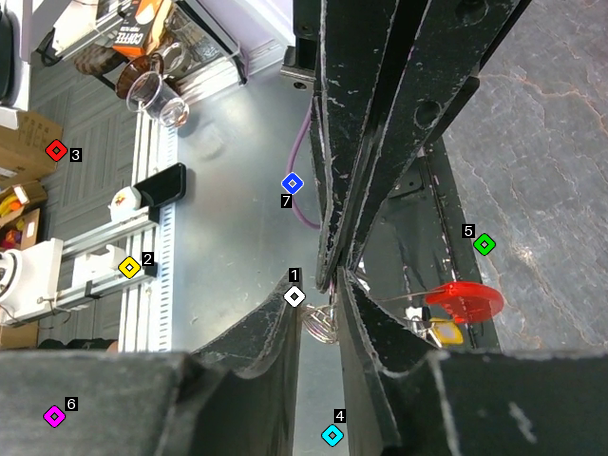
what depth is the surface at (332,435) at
509 millimeters.
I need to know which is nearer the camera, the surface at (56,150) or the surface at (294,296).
The surface at (294,296).
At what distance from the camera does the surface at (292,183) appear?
671 millimeters.
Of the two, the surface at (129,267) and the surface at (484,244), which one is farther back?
The surface at (129,267).
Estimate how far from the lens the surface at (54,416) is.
32 millimeters.
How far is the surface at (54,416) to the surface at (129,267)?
777 millimeters.
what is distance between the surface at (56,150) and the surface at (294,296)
3131 millimeters.
